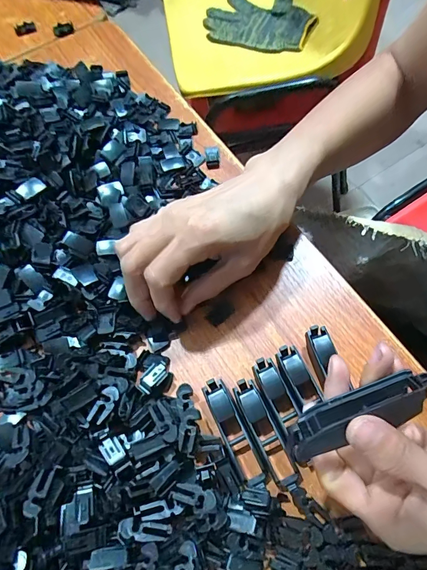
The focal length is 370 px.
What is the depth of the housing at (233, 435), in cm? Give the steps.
Opposite edges: (211, 380), (255, 477)
True size ≈ 7.0 cm
Size in pixels = √((255 − 211)² + (477 − 380)²) = 107 px
Depth = focal length × true size ÷ size in pixels = 370 × 7.0 ÷ 107 = 24.2 cm
